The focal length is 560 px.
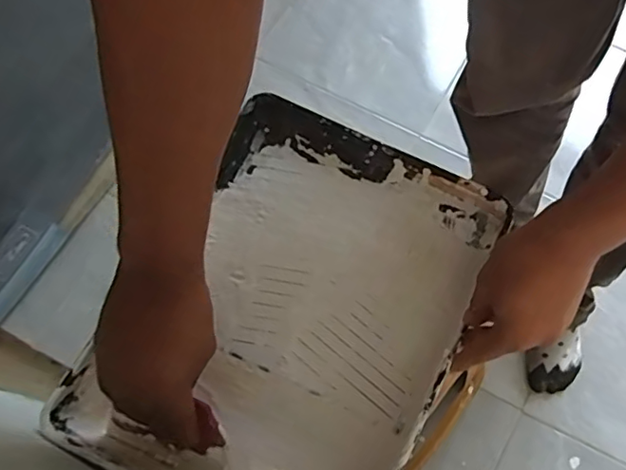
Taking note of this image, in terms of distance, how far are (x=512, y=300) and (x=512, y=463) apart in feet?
1.99

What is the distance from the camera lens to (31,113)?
0.87 meters

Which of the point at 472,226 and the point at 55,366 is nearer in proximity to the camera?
the point at 472,226

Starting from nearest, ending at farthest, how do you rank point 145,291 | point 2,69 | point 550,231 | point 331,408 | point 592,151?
point 550,231 < point 145,291 < point 331,408 < point 592,151 < point 2,69

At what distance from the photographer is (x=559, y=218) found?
0.36 m

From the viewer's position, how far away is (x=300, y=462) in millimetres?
480

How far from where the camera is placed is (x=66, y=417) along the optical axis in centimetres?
48.7

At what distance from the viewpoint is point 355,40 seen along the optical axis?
3.956 ft

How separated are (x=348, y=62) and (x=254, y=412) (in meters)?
0.86

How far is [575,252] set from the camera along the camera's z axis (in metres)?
0.35

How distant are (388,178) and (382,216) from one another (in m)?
0.04

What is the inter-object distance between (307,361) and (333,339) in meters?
0.03

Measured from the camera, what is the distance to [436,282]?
1.711 ft

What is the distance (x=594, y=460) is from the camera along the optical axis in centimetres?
84.1

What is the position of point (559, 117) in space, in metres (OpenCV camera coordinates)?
(0.332, -0.158, 0.730)

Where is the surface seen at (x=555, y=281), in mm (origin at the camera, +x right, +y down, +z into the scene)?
(164, 31, 361)

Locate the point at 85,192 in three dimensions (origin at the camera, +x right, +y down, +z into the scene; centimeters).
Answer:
(-38.9, -7.0, 106.6)

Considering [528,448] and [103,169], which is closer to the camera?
[528,448]

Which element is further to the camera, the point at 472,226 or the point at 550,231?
the point at 472,226

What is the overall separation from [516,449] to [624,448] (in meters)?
0.18

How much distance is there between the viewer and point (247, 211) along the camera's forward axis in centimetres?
55.2

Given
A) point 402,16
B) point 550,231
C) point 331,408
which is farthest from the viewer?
point 402,16

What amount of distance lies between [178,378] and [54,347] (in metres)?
0.67
